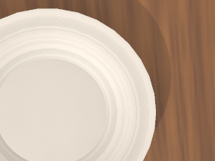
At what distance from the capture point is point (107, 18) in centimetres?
23.0

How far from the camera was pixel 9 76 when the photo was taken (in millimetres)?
224

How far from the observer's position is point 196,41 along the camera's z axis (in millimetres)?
241

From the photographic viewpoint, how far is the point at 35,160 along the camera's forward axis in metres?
0.239

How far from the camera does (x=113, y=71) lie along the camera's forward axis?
0.226 metres

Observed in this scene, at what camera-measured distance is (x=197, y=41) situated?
24.1cm

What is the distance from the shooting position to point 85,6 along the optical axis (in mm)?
227
